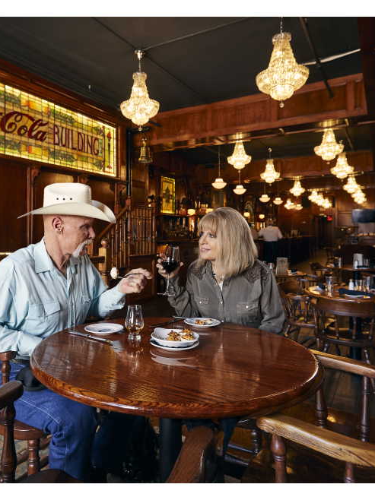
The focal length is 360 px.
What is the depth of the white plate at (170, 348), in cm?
149.6
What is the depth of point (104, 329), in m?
1.775
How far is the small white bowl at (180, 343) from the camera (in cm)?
152.1
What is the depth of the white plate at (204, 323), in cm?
188.9
